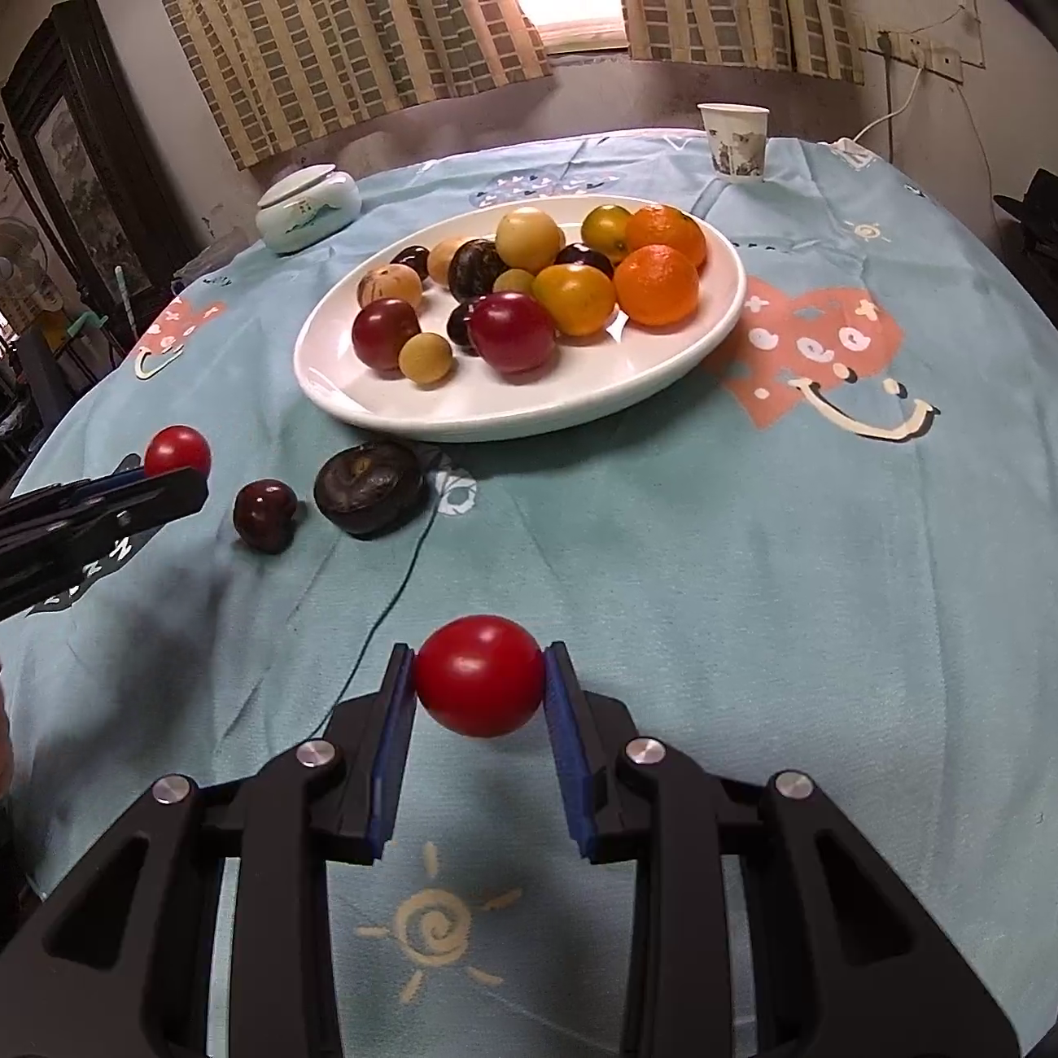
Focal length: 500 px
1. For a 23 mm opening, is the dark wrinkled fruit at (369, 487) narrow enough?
no
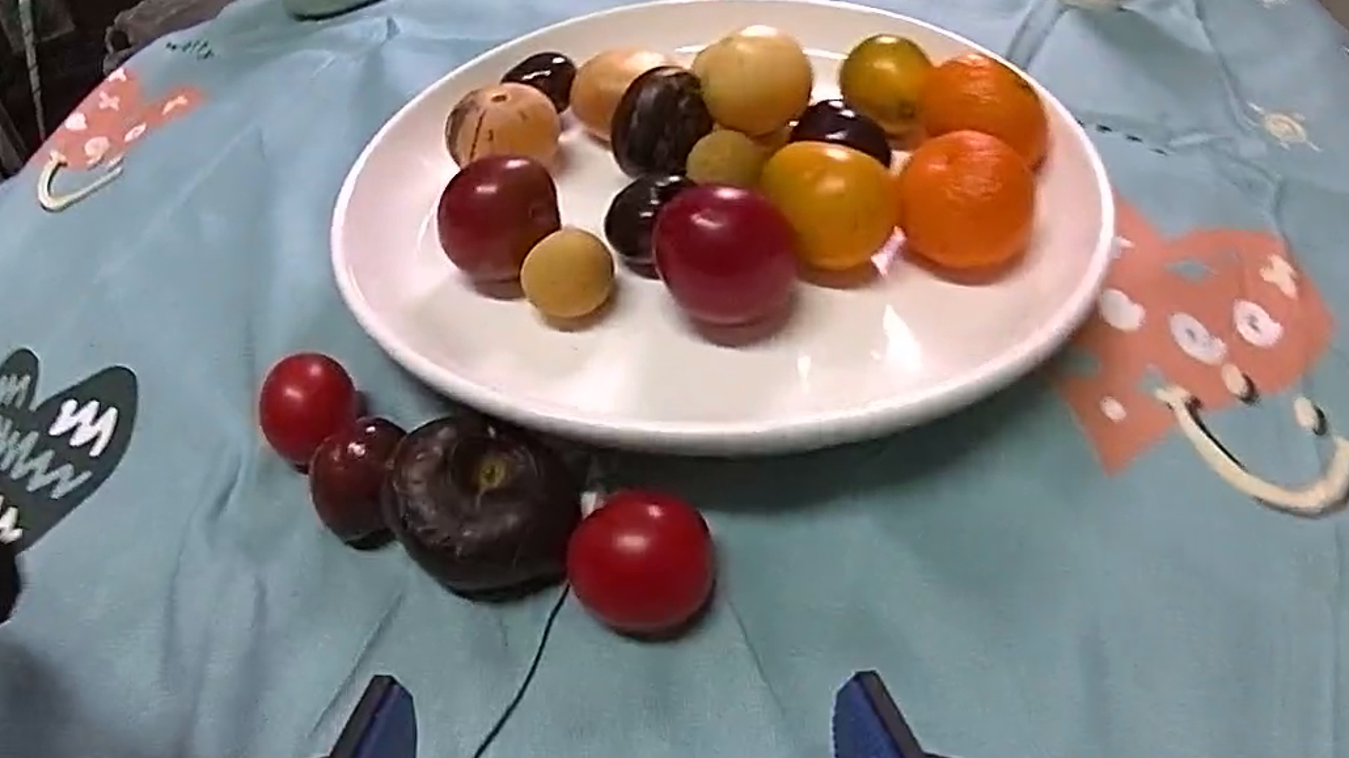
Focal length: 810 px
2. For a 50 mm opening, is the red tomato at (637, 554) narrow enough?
yes
